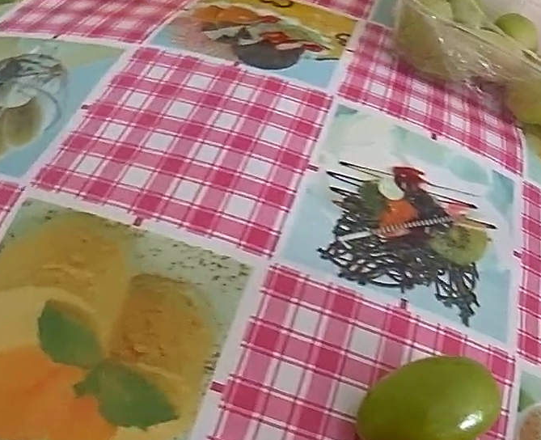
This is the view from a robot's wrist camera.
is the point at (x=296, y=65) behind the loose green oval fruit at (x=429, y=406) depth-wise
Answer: yes
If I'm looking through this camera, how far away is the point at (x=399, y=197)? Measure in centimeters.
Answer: The point at (x=399, y=197) sits about 25.6 centimeters away.
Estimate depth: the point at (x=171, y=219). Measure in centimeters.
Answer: I'd estimate 22.4 centimeters.
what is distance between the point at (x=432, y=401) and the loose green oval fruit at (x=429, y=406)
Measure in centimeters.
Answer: roughly 0.2 centimeters
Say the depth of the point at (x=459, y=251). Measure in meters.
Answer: It's about 0.242 meters away.
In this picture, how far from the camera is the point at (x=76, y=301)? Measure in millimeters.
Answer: It's about 193 millimeters away.
